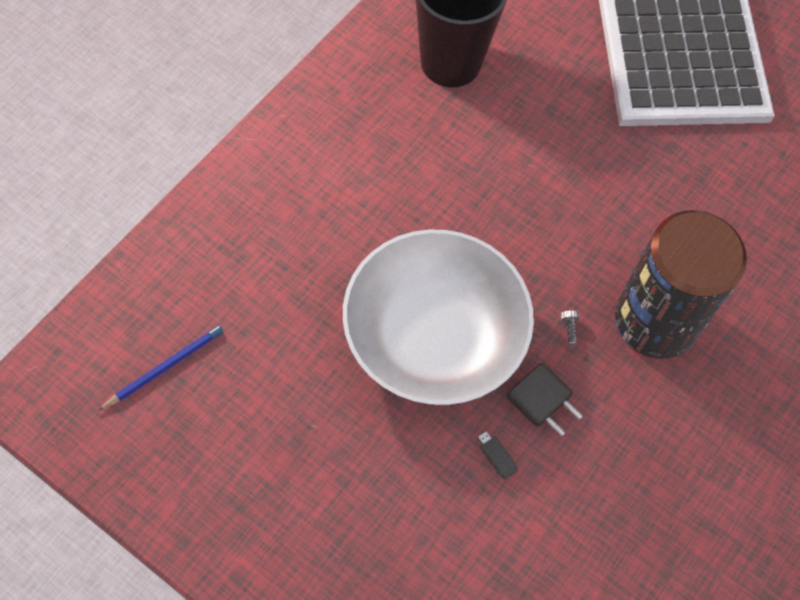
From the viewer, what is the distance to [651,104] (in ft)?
3.132

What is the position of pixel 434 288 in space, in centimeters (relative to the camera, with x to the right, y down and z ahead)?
(2.7, -0.9, 88.8)

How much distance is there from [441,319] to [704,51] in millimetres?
341

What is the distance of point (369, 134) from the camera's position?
3.114 ft

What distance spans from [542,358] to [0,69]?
1420 mm

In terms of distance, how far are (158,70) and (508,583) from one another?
4.625ft

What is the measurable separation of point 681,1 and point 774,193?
0.193 m

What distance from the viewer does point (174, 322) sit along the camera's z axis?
34.29 inches

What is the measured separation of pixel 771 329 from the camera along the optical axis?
892mm

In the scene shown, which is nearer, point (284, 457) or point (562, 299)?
point (284, 457)

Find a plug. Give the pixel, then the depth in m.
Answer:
(542,397), 0.845 m

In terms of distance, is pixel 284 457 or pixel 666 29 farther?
pixel 666 29

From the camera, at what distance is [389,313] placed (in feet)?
2.879

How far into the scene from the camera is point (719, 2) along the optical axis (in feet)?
3.303

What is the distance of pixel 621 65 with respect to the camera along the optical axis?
38.32 inches

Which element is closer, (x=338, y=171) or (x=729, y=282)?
(x=729, y=282)

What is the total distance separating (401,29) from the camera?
0.995 m

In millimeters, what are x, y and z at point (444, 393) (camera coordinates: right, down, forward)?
(33, 68, 839)

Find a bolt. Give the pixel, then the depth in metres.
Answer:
(570, 322), 0.876 metres
